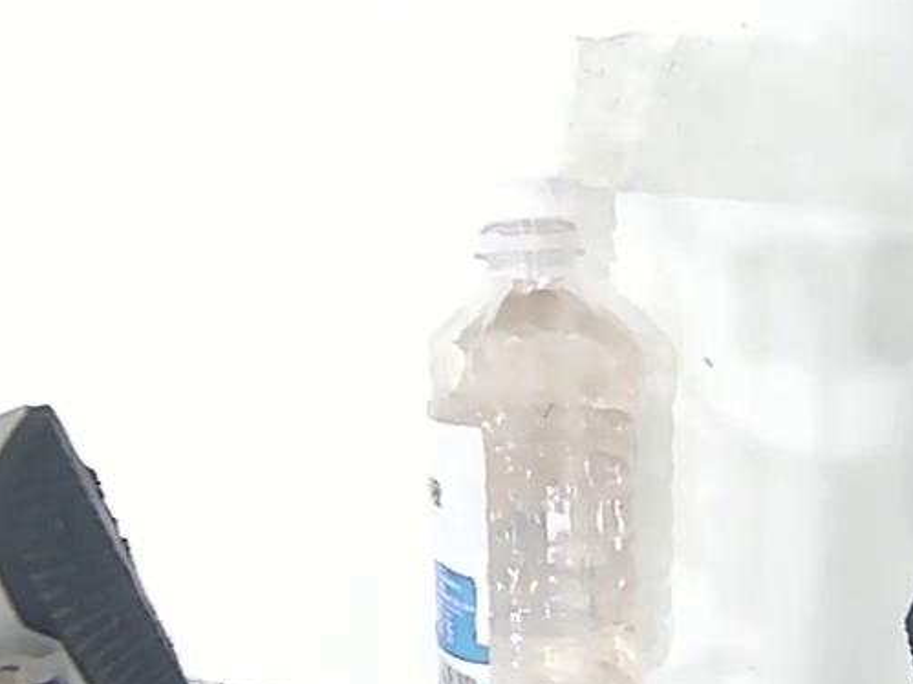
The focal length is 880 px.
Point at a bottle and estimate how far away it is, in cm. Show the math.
Pixel: (533, 412)
Endpoints: (433, 503), (637, 507)
Apparent span = √((637 − 433)² + (507 − 503)²) = 204 px
Real span ≈ 6.2 cm
Depth = focal length × real span ÷ apparent span = 880 × 6.2 ÷ 204 = 26.7 cm
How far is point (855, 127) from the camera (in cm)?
25.5
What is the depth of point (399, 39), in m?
0.275
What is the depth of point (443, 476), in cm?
24.7
